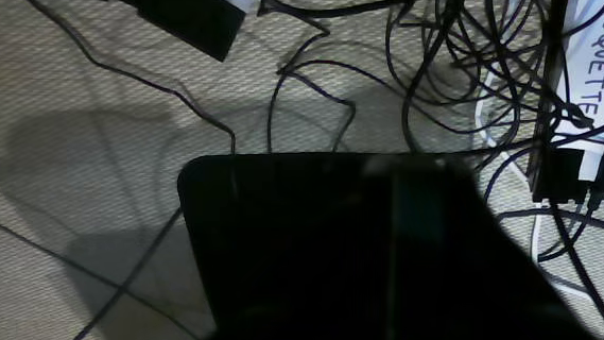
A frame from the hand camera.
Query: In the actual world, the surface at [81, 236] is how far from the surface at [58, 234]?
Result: 30 millimetres
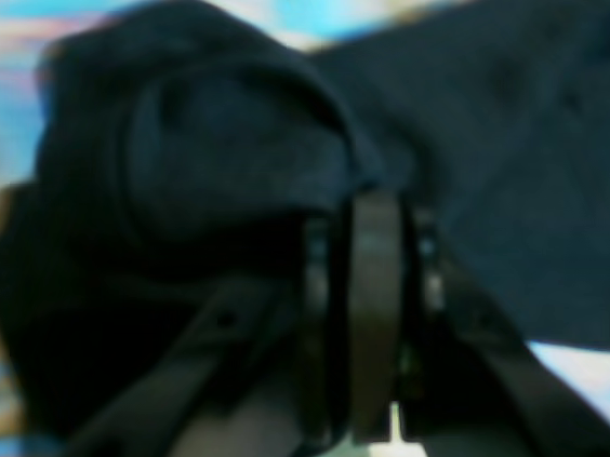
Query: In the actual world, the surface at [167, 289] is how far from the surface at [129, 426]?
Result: 67 millimetres
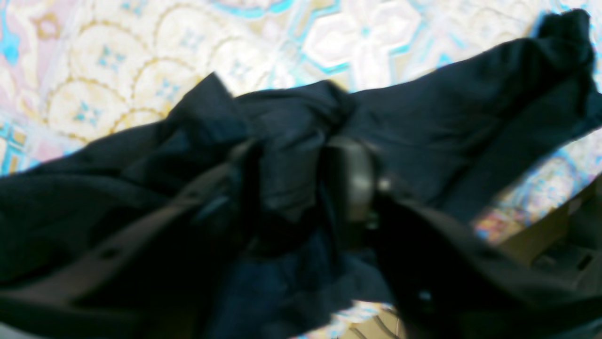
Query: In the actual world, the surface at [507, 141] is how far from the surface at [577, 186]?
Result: 205 millimetres
